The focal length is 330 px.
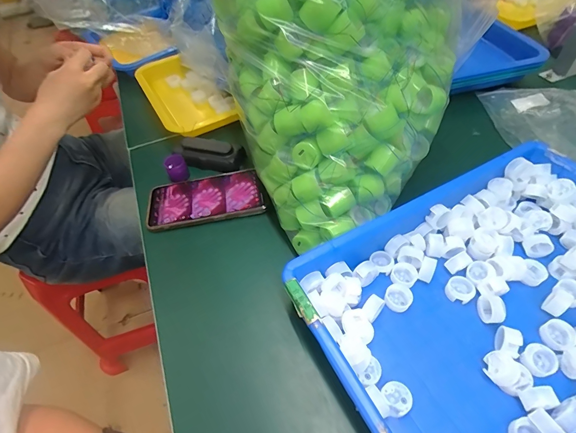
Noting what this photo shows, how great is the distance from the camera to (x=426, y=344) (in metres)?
0.33

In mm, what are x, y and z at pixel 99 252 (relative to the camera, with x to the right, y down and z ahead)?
(-363, 70, 635)

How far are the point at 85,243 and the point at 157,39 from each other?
516mm

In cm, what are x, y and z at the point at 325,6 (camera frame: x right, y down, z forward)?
(3.4, -18.9, 29.7)

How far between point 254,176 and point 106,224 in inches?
14.04

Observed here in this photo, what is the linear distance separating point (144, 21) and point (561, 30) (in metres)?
0.84

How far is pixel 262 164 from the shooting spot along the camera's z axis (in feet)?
1.27

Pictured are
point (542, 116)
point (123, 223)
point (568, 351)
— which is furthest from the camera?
point (123, 223)

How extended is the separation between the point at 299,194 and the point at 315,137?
62mm

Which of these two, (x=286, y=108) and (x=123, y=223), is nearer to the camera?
(x=286, y=108)

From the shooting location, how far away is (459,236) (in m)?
0.38

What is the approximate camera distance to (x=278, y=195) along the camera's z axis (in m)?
0.38

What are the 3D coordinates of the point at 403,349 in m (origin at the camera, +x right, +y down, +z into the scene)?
(0.114, 0.131, 0.327)

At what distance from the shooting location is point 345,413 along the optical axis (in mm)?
291

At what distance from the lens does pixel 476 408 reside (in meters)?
0.29

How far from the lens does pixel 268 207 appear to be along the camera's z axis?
0.44m

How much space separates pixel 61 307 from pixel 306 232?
2.365 ft

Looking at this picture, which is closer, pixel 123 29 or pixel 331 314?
pixel 331 314

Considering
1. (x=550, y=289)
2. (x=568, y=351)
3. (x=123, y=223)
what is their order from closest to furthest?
(x=568, y=351) < (x=550, y=289) < (x=123, y=223)

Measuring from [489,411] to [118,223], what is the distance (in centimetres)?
64.0

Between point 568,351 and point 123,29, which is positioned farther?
point 123,29

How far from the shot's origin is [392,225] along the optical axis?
14.53 inches

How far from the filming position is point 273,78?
0.34 m
